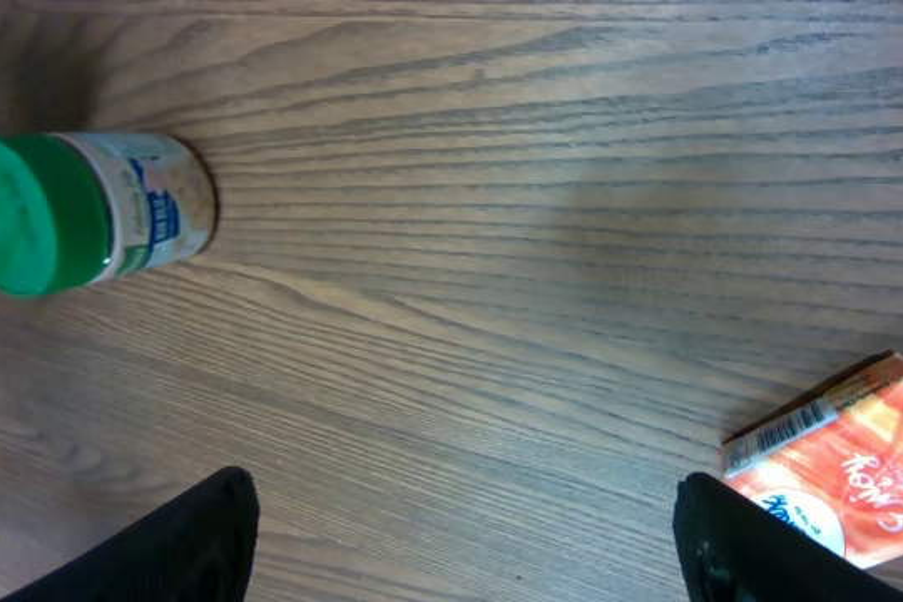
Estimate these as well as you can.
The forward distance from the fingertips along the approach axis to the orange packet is 7.1 centimetres.
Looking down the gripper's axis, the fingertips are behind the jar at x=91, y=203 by 15.1 centimetres.
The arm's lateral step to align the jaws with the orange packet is 13.5 centimetres right.
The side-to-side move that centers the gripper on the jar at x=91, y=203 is 16.2 centimetres left.
